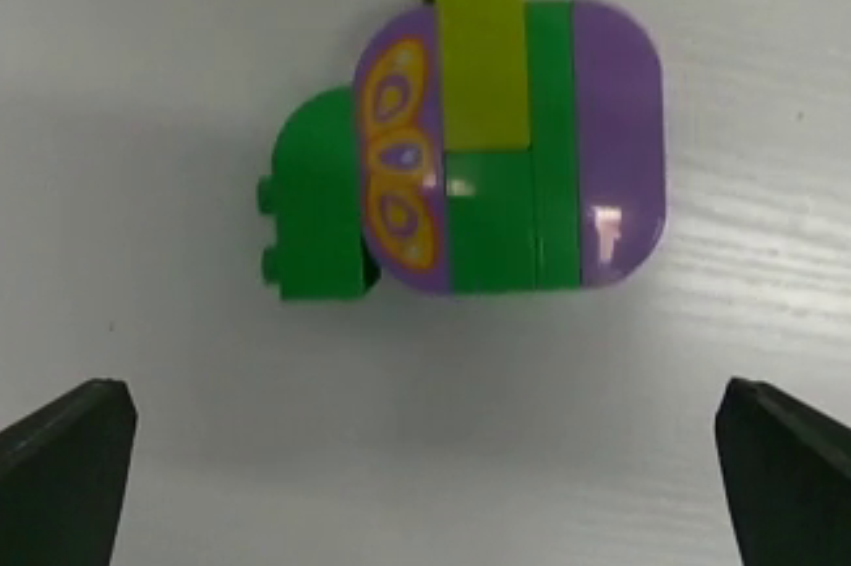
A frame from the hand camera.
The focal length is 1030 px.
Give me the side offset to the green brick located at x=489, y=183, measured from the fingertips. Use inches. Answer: 0.5 in to the right
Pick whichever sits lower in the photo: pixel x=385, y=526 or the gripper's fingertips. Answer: Pixel x=385, y=526
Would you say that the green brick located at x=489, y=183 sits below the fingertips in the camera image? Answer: No
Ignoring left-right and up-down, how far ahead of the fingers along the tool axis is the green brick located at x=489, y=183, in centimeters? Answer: Approximately 7.7 cm
